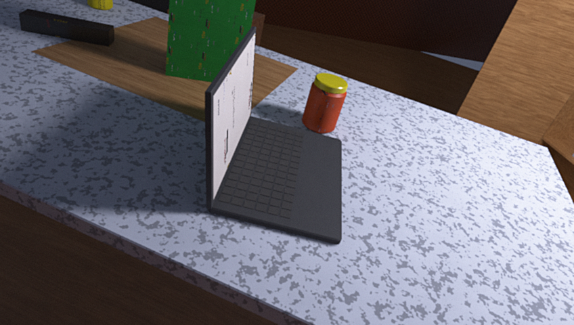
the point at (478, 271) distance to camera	613 mm
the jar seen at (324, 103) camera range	807 mm
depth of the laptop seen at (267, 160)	704 mm
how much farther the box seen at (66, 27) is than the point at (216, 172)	358 mm
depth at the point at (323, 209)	630 mm
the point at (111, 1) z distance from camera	1161 mm
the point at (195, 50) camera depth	882 mm
